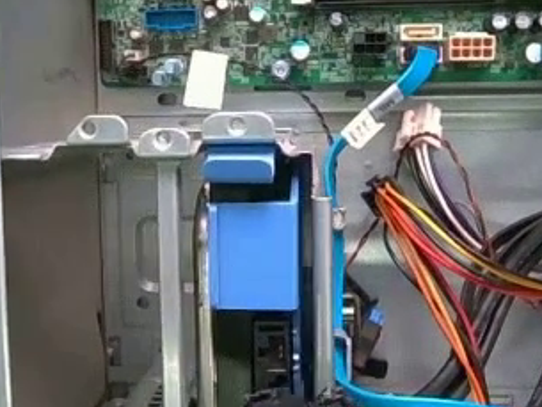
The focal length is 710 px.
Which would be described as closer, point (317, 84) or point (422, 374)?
point (317, 84)

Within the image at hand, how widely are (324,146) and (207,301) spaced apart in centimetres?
15.5

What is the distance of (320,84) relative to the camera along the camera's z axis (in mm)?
311

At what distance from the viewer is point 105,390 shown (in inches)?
12.77

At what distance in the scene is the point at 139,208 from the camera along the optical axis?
331 millimetres

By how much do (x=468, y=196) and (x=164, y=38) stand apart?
0.152 m

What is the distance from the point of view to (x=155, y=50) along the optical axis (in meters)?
0.304

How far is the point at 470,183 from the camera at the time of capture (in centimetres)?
31.8

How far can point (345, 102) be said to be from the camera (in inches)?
12.42

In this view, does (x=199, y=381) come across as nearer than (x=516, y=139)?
Yes

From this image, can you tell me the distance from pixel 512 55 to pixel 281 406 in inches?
7.88

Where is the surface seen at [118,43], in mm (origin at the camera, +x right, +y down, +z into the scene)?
(-68, -71, 306)

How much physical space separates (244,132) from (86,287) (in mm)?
166

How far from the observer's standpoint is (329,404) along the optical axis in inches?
6.43

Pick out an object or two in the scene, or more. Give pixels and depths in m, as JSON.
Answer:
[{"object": "disk", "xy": [256, 242], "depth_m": 0.171}]

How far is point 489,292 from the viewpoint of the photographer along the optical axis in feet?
0.884

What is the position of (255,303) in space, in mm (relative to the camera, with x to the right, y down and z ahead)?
(-4, 24, 173)

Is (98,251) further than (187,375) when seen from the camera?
Yes
